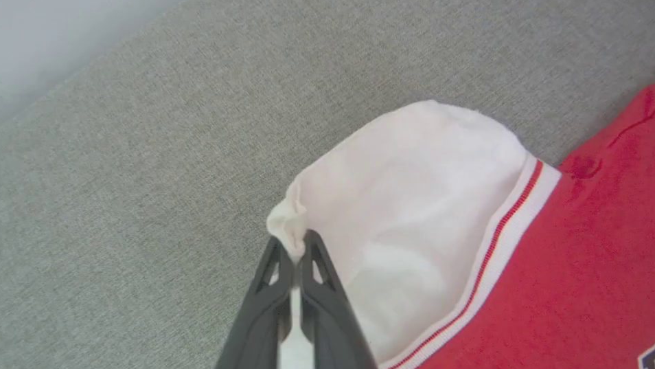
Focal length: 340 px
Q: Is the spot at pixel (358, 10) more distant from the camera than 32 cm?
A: no
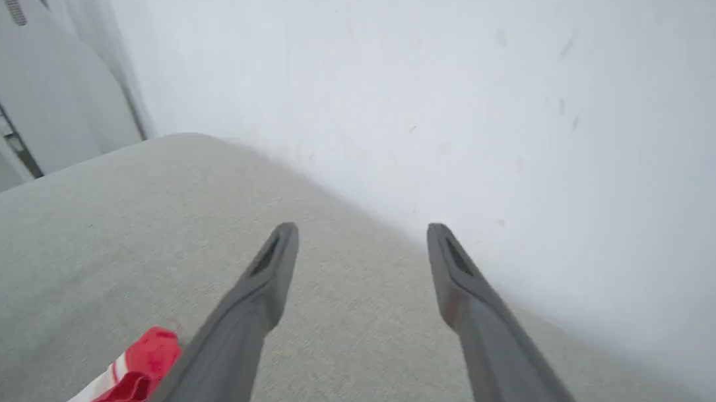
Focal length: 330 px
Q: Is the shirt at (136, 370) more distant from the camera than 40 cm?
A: no
